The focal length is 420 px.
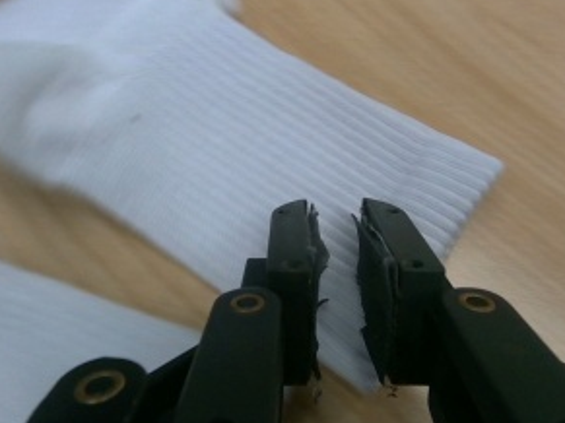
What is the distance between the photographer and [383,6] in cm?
14.5

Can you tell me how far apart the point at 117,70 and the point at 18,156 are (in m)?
0.04

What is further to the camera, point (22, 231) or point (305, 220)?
point (22, 231)

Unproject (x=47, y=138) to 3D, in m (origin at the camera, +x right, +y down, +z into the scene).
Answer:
(-0.072, -0.022, 0.132)

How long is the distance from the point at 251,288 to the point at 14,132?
4.53 inches

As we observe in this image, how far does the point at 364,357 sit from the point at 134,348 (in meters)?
0.05

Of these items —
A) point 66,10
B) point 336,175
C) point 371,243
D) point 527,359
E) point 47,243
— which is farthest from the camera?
point 66,10

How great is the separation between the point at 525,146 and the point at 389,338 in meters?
0.08

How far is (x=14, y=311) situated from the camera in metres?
0.12

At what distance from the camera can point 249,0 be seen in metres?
0.15

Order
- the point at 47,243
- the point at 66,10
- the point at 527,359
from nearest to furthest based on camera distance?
the point at 527,359
the point at 47,243
the point at 66,10

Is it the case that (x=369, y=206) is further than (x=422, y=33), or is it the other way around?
(x=422, y=33)

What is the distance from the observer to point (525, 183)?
0.12 metres

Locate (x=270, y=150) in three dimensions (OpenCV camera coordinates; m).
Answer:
(-0.003, -0.016, 0.113)

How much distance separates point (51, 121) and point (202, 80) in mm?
47

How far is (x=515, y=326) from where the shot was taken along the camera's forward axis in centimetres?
6.2

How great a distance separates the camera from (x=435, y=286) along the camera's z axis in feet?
0.24

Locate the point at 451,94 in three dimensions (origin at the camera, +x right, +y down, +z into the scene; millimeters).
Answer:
(53, -37, 131)

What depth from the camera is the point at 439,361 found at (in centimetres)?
7.1

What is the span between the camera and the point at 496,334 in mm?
61

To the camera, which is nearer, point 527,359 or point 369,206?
point 527,359

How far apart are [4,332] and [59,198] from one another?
1.62 inches

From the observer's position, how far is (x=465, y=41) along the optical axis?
0.14 metres
